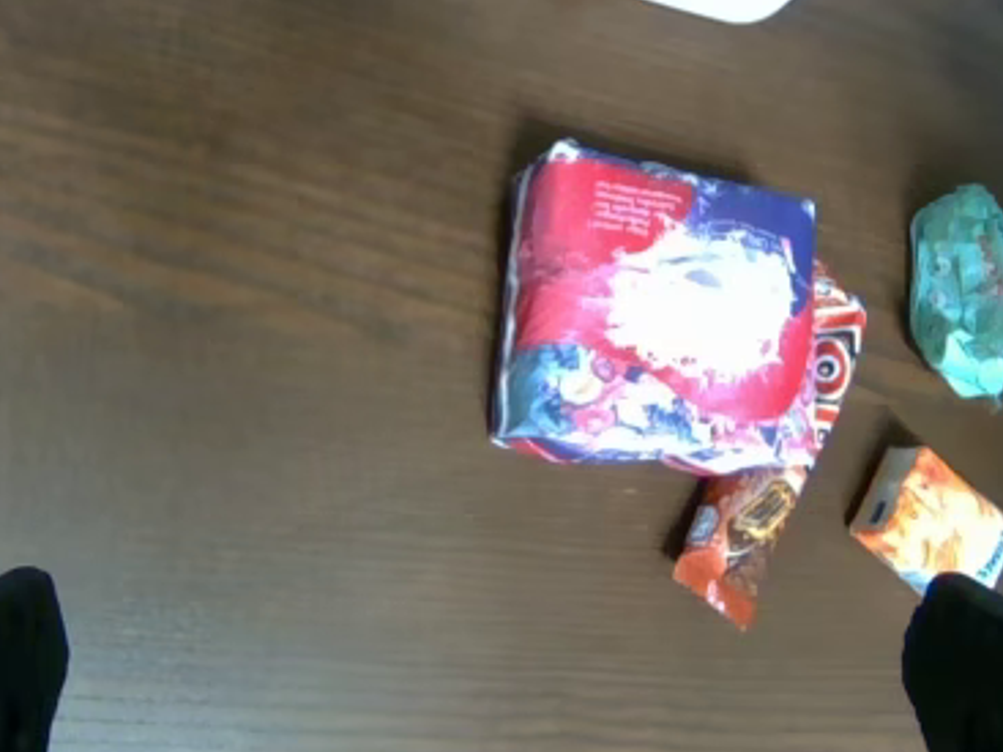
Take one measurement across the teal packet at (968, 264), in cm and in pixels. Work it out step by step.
True size ≈ 11.0 cm
Opposite edges: (968, 184), (968, 397)
Size in pixels = 397 - 184 = 213 px
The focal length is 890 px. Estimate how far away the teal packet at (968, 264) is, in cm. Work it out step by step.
Depth = focal length * true size / size in pixels = 890 * 11.0 / 213 = 46.0 cm
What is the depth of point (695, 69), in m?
0.442
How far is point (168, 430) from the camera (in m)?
0.330
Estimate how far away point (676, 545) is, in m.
0.402
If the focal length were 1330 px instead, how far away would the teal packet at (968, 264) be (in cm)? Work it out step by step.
Depth = focal length * true size / size in pixels = 1330 * 11.0 / 213 = 68.7 cm
